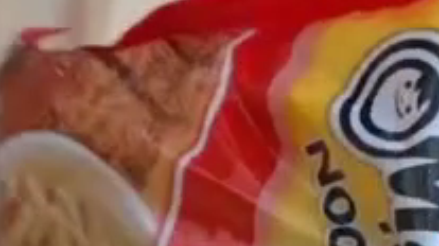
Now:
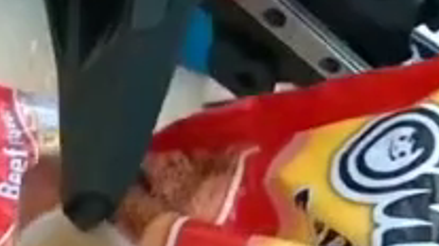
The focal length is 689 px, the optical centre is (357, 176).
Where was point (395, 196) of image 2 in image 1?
moved
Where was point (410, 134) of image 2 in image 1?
moved
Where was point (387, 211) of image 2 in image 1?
moved
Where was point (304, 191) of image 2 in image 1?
moved
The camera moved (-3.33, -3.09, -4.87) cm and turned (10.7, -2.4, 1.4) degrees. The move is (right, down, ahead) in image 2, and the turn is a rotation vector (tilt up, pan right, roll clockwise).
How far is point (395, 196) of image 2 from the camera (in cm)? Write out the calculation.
Same point in image 1: it moved, so can't triangulate
Depth by eye ~ 11.1 cm
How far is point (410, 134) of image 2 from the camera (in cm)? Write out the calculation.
Same point in image 1: it moved, so can't triangulate
Depth by eye ~ 11.9 cm
